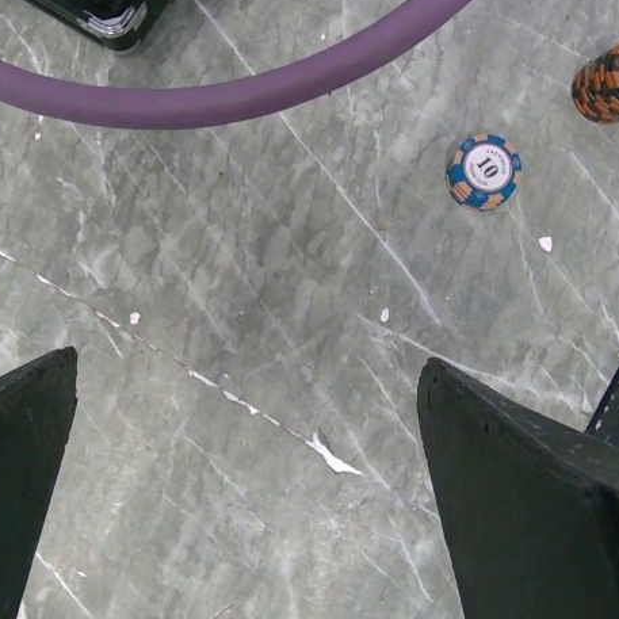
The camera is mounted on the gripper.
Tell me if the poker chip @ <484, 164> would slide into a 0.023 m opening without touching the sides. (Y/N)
N
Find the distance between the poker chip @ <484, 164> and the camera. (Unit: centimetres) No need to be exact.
34
